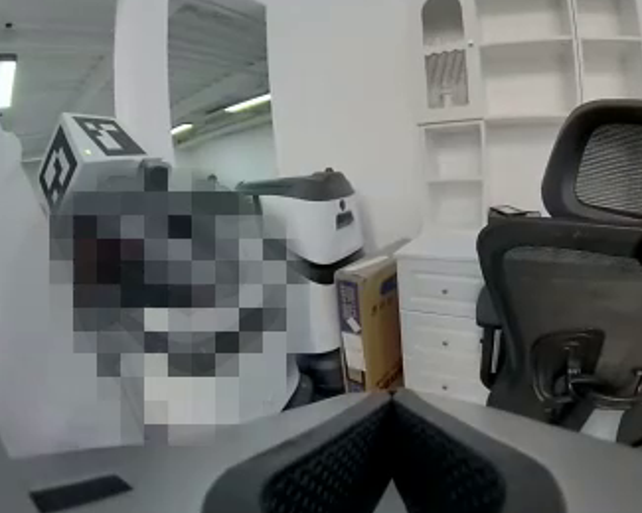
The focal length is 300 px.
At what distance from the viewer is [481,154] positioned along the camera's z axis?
3.786 ft

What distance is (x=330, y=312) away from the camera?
4.230 feet

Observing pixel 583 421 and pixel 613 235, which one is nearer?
pixel 613 235

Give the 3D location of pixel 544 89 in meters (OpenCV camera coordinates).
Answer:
(0.947, -0.761, 0.970)

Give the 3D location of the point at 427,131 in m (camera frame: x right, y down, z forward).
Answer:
(0.454, -0.565, 1.203)

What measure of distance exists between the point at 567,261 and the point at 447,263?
635 millimetres

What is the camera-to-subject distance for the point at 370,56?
54.93 inches

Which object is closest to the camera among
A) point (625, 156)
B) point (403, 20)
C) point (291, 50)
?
point (625, 156)

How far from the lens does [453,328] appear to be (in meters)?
1.00

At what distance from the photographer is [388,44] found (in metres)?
1.31

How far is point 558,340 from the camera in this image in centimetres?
42.6

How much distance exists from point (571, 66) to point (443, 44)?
1.819 feet

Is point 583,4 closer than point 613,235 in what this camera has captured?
No

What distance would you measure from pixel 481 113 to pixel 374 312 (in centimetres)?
93.4

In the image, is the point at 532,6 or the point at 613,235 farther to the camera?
the point at 532,6

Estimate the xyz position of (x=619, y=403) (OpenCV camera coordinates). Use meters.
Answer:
(0.520, 0.281, 0.336)

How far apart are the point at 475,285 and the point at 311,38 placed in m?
1.70

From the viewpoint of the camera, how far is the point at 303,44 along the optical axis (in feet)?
5.41

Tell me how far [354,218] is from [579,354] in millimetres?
1153

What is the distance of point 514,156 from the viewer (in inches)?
43.74

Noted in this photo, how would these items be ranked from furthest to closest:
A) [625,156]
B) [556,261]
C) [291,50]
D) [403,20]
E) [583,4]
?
[291,50]
[403,20]
[583,4]
[556,261]
[625,156]

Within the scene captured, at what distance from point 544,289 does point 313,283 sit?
999mm

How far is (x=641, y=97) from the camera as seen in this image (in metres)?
0.65
